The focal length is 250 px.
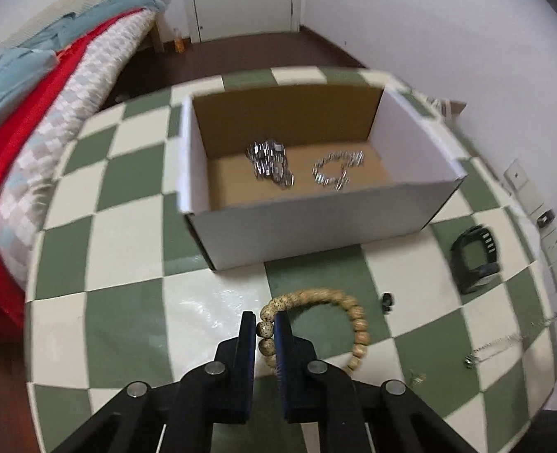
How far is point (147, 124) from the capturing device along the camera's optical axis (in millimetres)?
270

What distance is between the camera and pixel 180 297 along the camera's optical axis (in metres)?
0.163

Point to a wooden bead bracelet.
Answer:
(358, 323)

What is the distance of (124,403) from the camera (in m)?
0.051

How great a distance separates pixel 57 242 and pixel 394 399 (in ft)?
0.942

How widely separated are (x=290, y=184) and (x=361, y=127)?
103 millimetres

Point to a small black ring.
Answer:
[387,300]

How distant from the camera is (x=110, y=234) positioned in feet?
0.617

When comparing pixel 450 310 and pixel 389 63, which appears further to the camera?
pixel 389 63

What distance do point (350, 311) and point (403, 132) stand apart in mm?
157

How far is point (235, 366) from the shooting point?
79mm

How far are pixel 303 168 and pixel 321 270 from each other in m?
0.098

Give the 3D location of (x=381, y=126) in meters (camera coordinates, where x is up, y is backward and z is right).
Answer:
(0.101, -0.223, 0.102)

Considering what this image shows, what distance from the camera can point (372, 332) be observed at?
155 mm

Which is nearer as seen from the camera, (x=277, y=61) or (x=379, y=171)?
(x=379, y=171)

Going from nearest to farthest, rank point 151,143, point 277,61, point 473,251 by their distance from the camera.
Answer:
point 473,251 → point 151,143 → point 277,61

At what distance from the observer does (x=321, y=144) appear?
247 mm

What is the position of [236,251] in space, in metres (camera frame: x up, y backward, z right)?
(-0.016, -0.157, -0.027)

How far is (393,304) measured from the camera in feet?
0.517

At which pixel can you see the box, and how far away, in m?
(315, 228), 0.153 m

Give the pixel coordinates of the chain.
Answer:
(508, 343)
